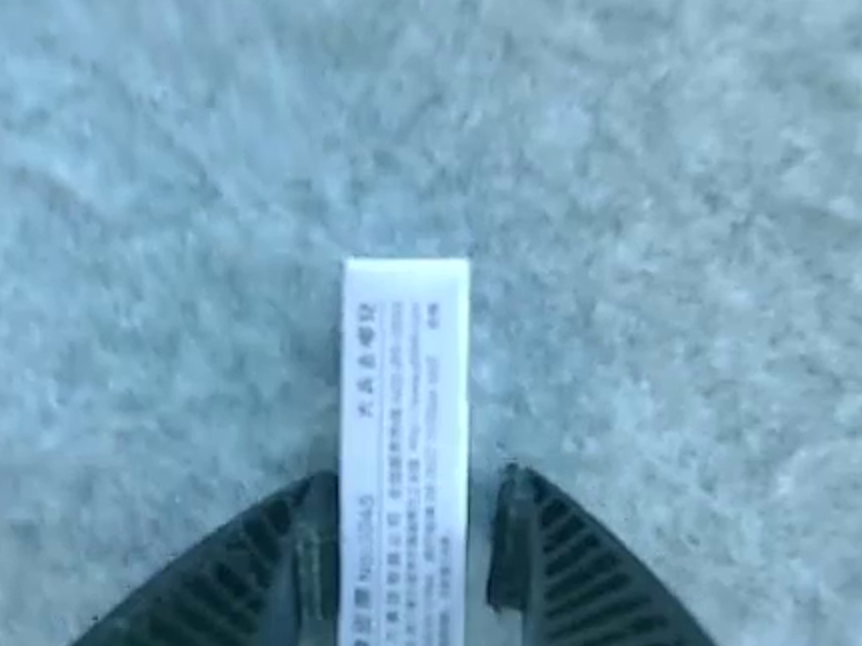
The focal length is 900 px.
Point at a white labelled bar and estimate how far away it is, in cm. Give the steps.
Location: (407, 415)
Edge pixels: (340, 500), (466, 502)
Apparent size = √((466 - 340)² + (502 - 500)²) = 126 px
Real size ≈ 1.6 cm
Depth = focal length · real size / apparent size = 900 · 1.6 / 126 = 11.4 cm
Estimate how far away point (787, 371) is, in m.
0.12
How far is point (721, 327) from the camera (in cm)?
12.1
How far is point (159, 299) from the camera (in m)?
0.13
